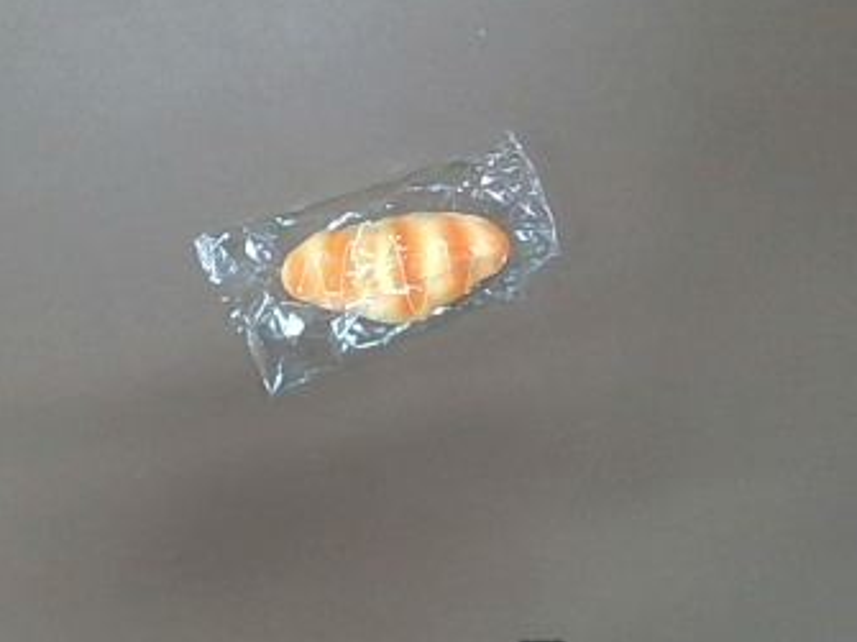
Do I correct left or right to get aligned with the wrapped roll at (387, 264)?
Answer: Right
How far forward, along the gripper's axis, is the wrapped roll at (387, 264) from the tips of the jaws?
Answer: 0.433 m
